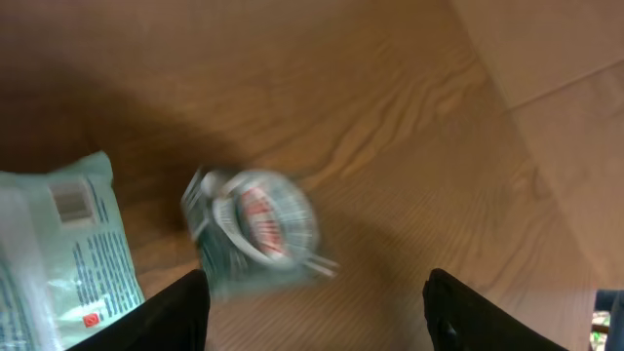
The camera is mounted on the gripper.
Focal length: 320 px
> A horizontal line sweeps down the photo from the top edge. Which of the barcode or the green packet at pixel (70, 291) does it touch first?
the barcode
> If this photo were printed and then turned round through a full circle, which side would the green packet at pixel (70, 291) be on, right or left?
left
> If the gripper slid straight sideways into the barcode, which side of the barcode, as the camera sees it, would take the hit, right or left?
right
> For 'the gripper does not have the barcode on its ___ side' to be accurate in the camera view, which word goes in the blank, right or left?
right
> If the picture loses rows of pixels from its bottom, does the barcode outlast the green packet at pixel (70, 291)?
yes
